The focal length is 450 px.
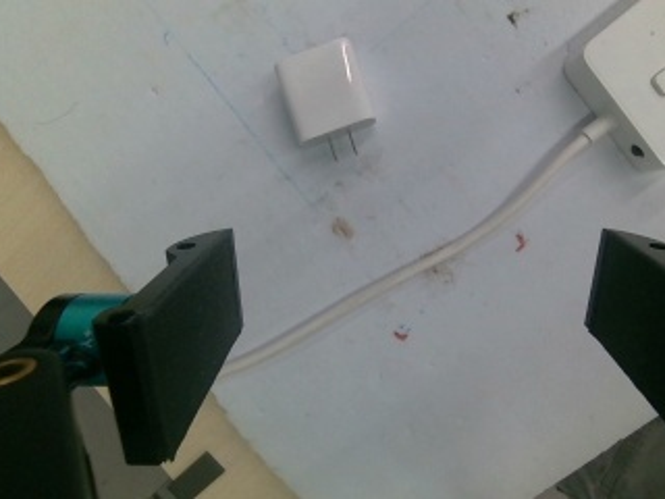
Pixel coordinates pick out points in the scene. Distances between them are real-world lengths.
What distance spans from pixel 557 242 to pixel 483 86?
0.109 m

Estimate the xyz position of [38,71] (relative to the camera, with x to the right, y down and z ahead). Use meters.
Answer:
(-0.196, -0.119, 0.317)

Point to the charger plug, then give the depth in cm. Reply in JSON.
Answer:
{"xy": [325, 88], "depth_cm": 26.5}

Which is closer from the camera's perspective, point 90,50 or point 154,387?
point 154,387

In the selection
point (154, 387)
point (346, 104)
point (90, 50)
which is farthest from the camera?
point (90, 50)

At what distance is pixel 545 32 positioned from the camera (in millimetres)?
264

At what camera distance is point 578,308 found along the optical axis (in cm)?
27.7

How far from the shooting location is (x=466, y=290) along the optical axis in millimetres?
287

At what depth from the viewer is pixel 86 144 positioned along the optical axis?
0.317 m

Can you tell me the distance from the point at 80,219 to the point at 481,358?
289 mm

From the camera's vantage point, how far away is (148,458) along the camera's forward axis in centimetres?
7.6

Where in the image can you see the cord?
[433,258]

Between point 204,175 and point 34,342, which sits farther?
point 204,175

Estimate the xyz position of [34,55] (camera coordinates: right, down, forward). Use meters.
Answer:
(-0.198, -0.130, 0.316)

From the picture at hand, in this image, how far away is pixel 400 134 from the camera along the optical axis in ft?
0.928

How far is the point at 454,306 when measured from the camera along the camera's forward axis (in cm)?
28.9

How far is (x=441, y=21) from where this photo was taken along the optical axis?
27.2 cm

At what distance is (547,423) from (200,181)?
281mm

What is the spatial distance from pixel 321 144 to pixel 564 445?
0.257 meters
